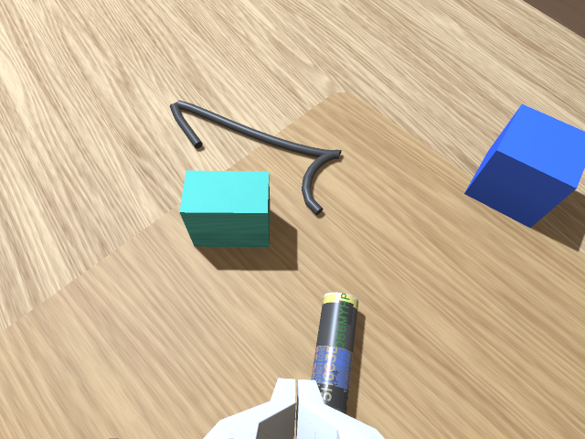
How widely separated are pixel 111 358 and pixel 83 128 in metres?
0.183

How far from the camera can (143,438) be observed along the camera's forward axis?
0.205 meters

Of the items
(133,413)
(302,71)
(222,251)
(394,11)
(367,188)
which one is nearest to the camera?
(133,413)

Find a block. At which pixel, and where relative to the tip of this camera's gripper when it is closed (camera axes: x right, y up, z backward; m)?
(227, 208), offset (-0.039, 0.076, -0.072)

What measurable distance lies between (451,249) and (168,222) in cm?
19.3

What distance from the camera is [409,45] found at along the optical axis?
0.370 meters

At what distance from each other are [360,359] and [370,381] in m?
0.013

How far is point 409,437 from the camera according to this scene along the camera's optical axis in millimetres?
209

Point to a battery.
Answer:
(335, 348)

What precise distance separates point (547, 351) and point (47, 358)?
0.955 feet

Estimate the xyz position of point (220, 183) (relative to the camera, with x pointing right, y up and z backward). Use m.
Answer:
(-0.042, 0.021, -0.232)

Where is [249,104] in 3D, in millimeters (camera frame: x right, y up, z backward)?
(-36, 96, -326)

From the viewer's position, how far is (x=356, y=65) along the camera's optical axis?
1.162 feet

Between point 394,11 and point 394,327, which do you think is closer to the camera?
point 394,327

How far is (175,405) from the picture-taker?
8.38 inches

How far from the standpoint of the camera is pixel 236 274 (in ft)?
0.824

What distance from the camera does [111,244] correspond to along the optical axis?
259 mm

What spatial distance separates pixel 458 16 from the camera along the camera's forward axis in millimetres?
396
